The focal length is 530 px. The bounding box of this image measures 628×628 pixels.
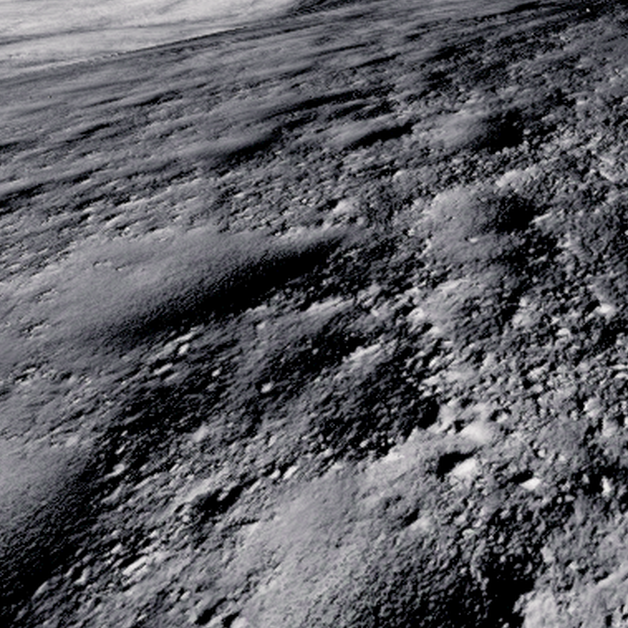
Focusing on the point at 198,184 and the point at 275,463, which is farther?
the point at 198,184

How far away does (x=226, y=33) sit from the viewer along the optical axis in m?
16.8

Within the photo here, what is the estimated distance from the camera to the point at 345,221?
10.1 ft

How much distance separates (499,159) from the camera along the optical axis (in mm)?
3445

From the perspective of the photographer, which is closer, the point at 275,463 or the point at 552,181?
the point at 275,463

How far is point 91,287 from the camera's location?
300cm

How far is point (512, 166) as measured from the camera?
3305 mm

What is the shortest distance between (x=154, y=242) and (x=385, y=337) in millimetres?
1857

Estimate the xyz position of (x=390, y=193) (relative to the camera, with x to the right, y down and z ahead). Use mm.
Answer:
(485, -731, 3321)

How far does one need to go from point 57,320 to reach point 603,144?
130 inches

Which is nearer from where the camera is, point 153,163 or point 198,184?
point 198,184

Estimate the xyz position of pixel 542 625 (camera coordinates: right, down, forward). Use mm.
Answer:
(498, 678, 1046)

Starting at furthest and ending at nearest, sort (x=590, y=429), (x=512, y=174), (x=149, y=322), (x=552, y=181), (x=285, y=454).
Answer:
(x=512, y=174)
(x=552, y=181)
(x=149, y=322)
(x=285, y=454)
(x=590, y=429)

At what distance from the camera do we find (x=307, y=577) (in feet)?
4.19

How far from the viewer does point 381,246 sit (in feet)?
8.97

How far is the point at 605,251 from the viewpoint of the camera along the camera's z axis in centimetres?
226

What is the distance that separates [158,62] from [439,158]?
10.4 meters

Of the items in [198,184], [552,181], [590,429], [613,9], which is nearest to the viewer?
[590,429]

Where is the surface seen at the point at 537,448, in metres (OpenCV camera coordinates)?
(0.65, 0.39, 1.45)

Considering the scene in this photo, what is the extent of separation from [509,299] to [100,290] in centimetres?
208

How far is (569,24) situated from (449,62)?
6.36 feet

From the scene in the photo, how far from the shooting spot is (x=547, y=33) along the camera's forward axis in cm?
700

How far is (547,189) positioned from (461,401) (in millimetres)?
1786
